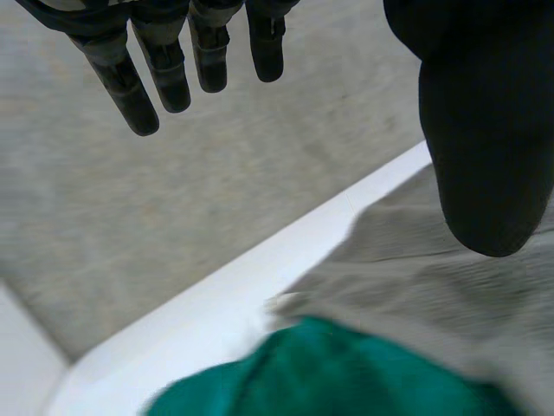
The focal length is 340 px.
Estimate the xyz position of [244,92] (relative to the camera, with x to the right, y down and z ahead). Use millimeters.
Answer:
(-63, -223, 639)

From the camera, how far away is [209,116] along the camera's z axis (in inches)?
24.68

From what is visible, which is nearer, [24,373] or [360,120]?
[24,373]

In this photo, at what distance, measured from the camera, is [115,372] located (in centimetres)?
47.1

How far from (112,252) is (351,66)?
588 mm

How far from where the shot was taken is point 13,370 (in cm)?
48.3

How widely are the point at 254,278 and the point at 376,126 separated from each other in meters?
0.42

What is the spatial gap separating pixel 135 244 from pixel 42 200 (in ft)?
0.54

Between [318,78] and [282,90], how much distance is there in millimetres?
79

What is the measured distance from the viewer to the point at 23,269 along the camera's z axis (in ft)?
1.88

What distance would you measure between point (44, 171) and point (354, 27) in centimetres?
63.6

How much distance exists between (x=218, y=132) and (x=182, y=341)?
37.1 cm

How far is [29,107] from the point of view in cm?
54.9

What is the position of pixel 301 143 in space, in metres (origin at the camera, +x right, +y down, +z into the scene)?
(0.048, -0.135, 0.682)

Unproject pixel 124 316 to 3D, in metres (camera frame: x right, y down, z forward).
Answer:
(-0.285, 0.197, 0.628)

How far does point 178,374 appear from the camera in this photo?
37.8 cm

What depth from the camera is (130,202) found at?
60.8 centimetres

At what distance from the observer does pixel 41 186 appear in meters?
0.57

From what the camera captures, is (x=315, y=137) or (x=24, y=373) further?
(x=315, y=137)

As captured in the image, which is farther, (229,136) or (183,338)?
(229,136)

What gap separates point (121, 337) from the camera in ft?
1.95
